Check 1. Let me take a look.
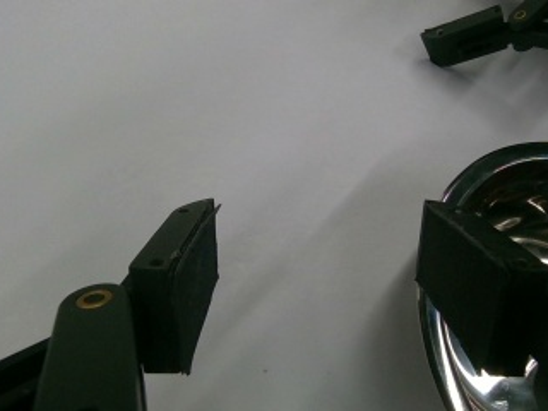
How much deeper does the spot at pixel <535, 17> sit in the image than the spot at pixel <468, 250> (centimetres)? 9.2cm
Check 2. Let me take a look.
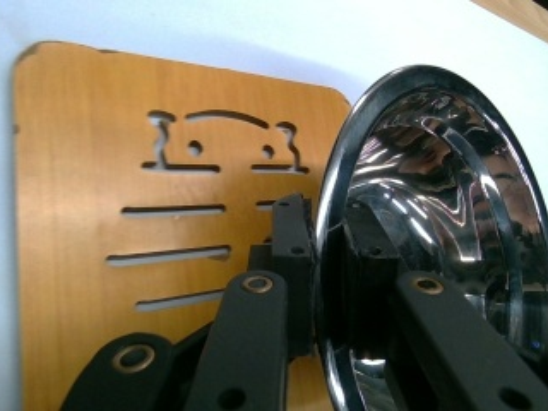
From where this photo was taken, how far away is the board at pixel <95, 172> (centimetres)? 12.0cm
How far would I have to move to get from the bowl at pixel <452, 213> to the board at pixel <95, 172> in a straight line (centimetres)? 15.7cm
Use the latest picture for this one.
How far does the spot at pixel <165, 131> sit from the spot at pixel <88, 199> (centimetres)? 3.6cm
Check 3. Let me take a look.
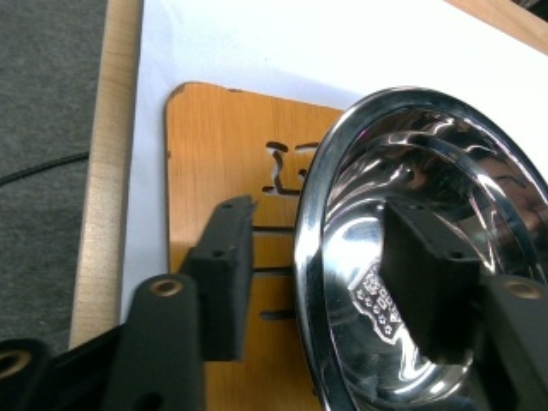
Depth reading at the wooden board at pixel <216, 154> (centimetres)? 13.9cm
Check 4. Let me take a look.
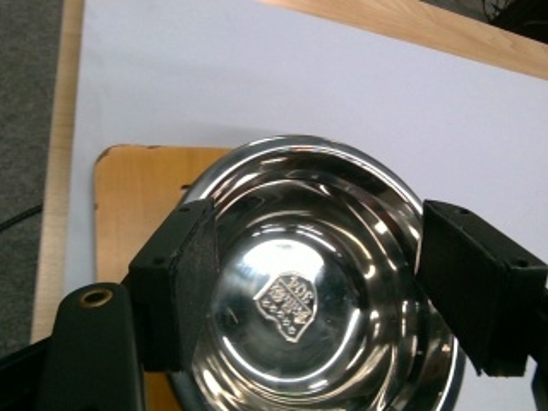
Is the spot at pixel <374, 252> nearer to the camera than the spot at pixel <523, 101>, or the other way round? The spot at pixel <374, 252>
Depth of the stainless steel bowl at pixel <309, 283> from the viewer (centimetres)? 19.0cm
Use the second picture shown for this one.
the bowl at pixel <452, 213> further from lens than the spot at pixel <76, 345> Yes
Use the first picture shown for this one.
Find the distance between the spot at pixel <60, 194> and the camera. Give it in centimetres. 16.2cm
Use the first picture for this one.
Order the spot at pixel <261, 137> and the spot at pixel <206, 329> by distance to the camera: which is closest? The spot at pixel <206, 329>
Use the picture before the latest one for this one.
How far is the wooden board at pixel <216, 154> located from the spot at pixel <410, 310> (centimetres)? 8.6cm
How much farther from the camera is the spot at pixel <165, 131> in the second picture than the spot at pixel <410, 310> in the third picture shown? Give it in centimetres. 4.8cm
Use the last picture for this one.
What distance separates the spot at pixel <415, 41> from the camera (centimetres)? 36.3cm
